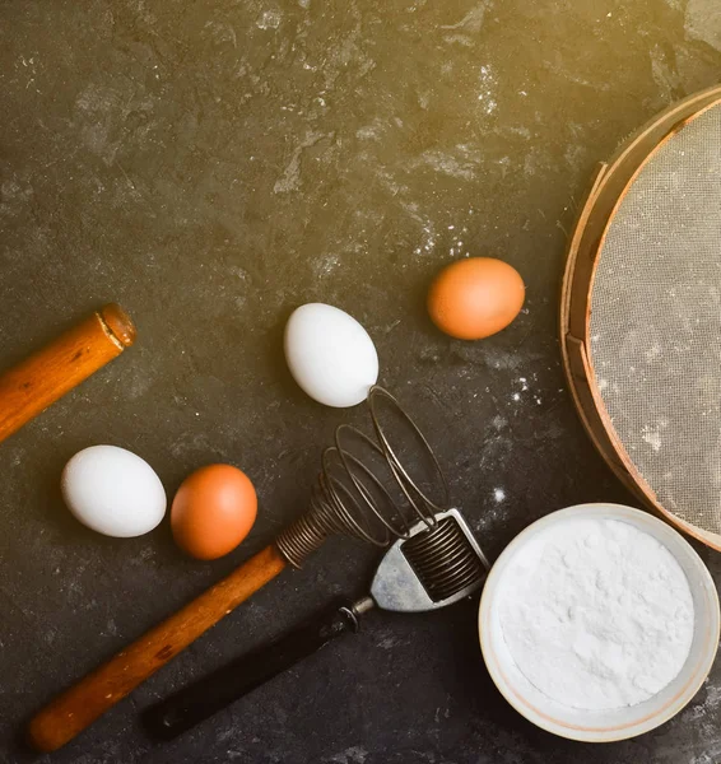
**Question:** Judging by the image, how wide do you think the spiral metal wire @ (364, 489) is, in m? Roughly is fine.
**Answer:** 0.06

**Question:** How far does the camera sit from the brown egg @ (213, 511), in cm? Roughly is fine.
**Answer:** 61

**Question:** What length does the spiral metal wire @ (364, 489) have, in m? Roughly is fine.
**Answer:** 0.10

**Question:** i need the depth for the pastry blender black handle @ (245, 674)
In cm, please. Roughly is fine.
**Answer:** 63

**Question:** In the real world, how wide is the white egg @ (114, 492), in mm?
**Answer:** 44

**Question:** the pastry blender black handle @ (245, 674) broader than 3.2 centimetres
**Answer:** No

